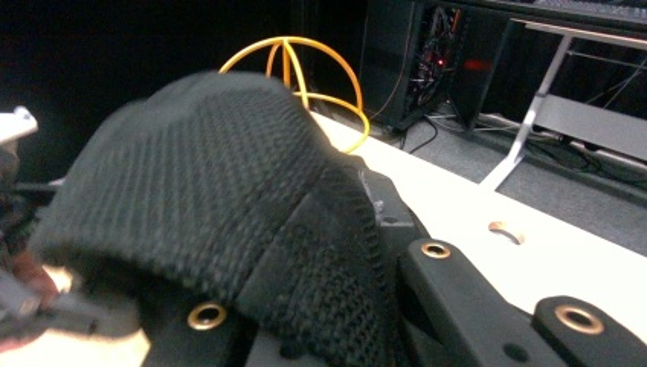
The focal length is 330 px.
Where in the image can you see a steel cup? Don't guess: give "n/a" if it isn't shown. n/a
